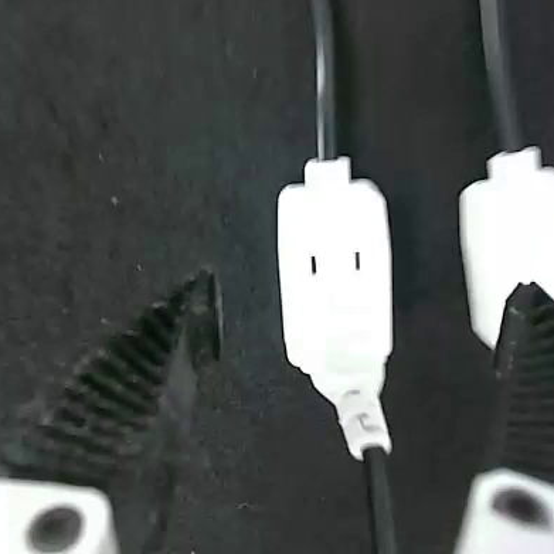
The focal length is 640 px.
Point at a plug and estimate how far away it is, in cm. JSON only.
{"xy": [332, 217], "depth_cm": 16.7}
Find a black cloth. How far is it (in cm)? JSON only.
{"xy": [71, 108], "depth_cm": 17.1}
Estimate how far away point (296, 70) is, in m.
0.17
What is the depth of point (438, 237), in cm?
18.8
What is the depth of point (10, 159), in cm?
17.3
